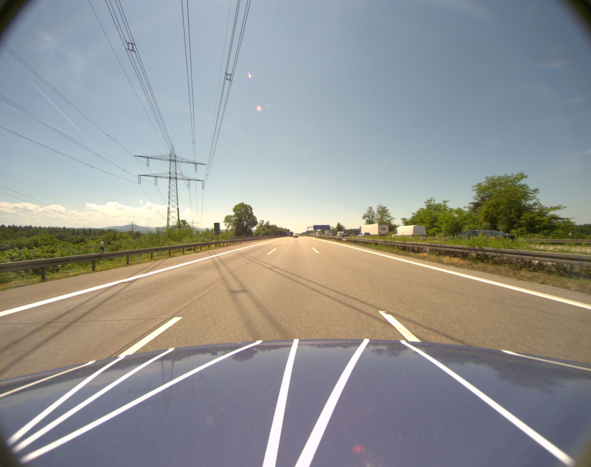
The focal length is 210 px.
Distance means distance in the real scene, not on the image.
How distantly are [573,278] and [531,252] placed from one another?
1.19 metres

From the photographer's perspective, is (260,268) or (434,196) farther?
(434,196)

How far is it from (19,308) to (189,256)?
1120 cm

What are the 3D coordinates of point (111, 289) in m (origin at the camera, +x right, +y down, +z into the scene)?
(-6.25, 1.82, 7.00)

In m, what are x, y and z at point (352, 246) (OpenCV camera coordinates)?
(6.01, 1.17, 22.23)

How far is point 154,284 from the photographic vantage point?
7209 mm

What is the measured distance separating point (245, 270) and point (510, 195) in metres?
38.1

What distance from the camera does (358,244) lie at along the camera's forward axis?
25.0 metres

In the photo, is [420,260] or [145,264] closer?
[420,260]

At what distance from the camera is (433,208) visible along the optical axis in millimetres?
48791

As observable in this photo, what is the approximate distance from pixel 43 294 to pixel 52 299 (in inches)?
38.2

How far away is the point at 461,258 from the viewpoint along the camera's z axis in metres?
9.87

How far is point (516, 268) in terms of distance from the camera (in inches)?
303

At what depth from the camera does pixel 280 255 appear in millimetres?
15812

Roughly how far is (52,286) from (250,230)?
2762 inches

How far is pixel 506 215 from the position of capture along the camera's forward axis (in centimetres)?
2995

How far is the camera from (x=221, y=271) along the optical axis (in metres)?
9.38

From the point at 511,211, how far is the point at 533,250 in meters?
32.3

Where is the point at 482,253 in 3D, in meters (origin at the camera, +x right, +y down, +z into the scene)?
(7.68, 0.73, 8.58)

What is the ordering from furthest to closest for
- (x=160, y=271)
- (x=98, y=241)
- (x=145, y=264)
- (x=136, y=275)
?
(x=98, y=241), (x=145, y=264), (x=160, y=271), (x=136, y=275)

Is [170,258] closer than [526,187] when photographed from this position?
Yes

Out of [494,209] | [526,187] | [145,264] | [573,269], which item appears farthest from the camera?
[526,187]

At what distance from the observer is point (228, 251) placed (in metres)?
20.7
